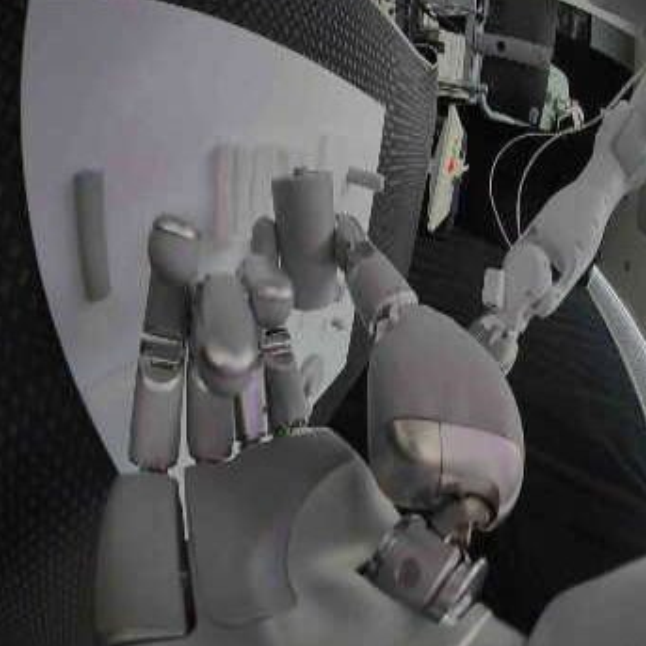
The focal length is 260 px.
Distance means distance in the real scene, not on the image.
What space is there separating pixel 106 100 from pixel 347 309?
1.168 feet

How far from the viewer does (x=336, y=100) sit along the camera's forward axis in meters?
0.20

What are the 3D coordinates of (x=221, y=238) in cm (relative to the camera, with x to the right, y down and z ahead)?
(-6.9, -4.5, 15.8)

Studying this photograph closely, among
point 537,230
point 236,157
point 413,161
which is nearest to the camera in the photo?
point 236,157

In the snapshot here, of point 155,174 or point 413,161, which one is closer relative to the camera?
point 155,174

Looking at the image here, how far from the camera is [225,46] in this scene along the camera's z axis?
104 mm

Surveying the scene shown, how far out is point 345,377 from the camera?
0.53 m

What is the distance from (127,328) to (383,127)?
0.36 metres

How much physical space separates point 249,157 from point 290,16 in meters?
0.10

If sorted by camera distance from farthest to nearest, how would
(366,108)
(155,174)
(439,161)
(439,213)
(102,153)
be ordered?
(439,213)
(439,161)
(366,108)
(155,174)
(102,153)

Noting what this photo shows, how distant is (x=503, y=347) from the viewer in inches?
13.11

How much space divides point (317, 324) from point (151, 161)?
245 millimetres

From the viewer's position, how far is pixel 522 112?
76.3 cm

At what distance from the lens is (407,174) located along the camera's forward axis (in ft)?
1.53

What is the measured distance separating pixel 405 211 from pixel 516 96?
0.92 meters

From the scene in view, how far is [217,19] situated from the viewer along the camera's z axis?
9.3 cm

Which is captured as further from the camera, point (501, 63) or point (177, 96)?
point (501, 63)

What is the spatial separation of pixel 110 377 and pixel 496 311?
477 millimetres

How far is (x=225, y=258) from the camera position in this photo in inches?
6.53

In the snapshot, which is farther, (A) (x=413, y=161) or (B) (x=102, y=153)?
(A) (x=413, y=161)

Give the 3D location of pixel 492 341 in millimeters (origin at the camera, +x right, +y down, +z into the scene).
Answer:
(267, 30, 350)

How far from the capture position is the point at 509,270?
1.090 ft

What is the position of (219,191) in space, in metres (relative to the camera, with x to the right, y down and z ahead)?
(-0.067, -0.067, 0.145)
